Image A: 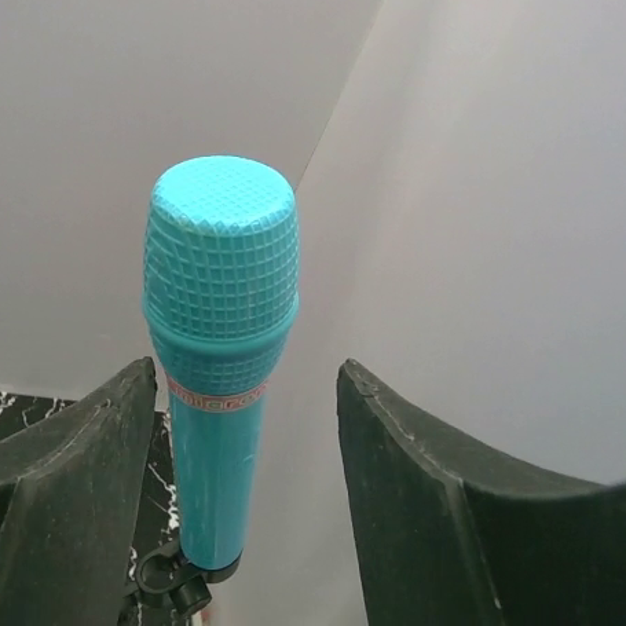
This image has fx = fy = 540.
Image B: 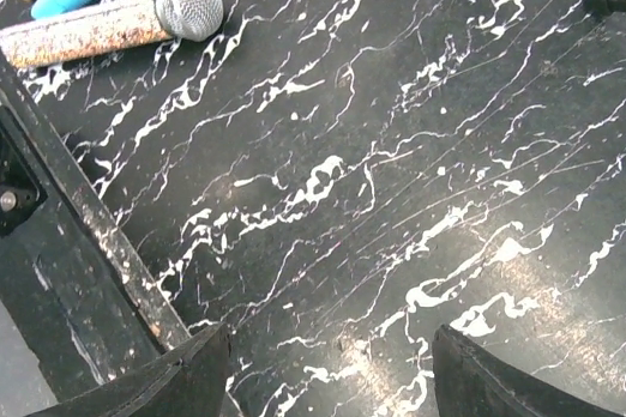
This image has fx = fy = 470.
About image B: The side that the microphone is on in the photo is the left.
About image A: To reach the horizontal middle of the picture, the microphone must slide right.
